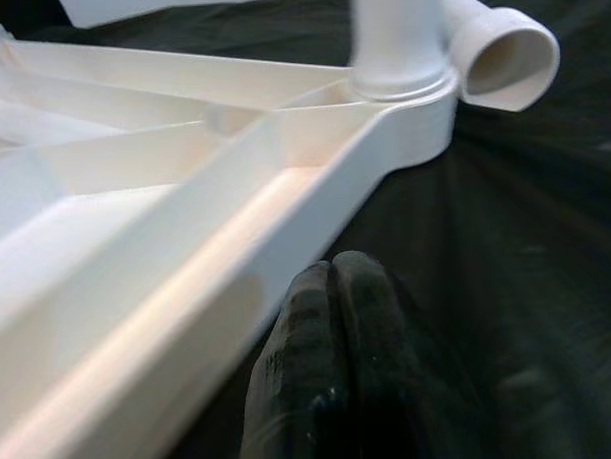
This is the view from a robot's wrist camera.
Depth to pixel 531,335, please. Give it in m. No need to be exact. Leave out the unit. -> 0.13
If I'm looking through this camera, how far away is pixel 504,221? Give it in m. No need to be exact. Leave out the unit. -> 0.18
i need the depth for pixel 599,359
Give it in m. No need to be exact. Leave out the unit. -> 0.13
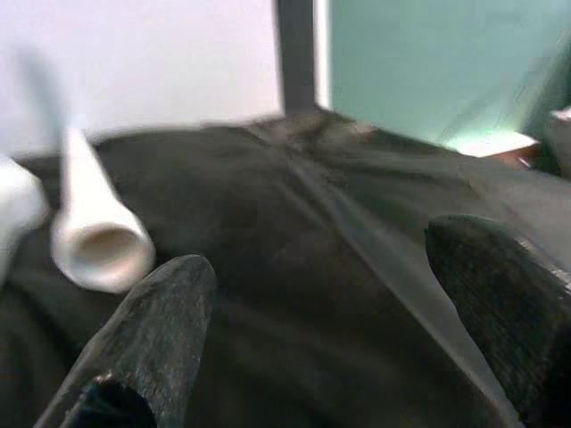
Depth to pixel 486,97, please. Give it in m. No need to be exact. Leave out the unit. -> 0.84
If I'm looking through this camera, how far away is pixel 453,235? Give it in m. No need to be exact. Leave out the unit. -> 0.09
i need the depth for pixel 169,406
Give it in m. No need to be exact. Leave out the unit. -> 0.07
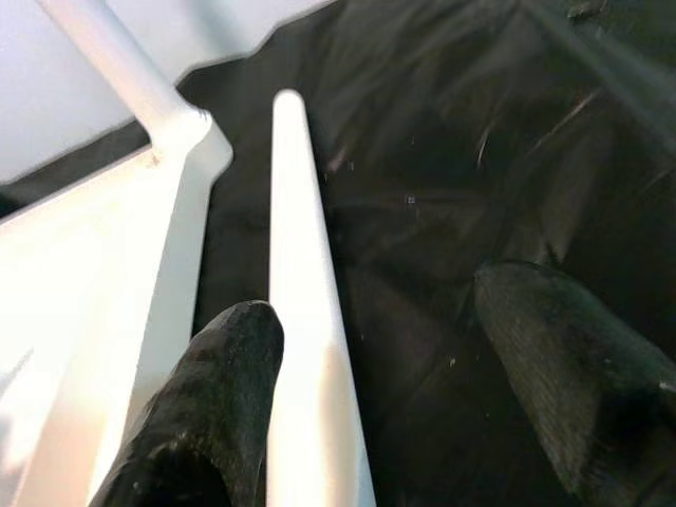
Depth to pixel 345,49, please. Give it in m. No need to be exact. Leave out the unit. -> 0.41
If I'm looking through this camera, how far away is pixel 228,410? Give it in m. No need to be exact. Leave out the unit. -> 0.07
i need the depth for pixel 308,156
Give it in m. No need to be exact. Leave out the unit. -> 0.26
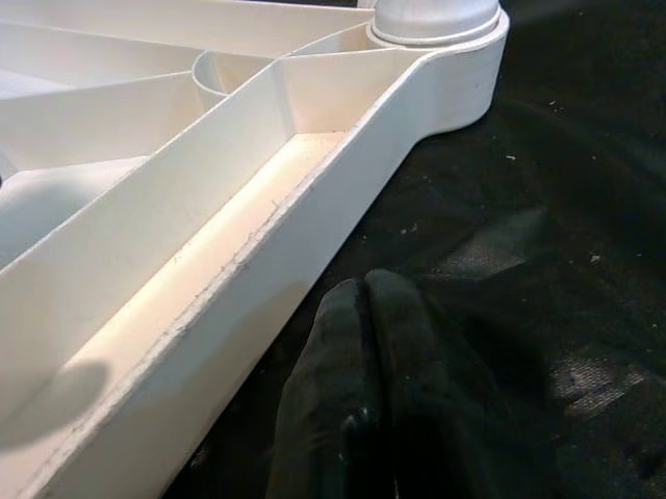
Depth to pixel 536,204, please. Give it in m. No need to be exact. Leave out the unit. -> 0.15
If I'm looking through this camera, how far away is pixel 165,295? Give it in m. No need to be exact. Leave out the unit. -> 0.14
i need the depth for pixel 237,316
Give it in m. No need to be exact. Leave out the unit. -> 0.10
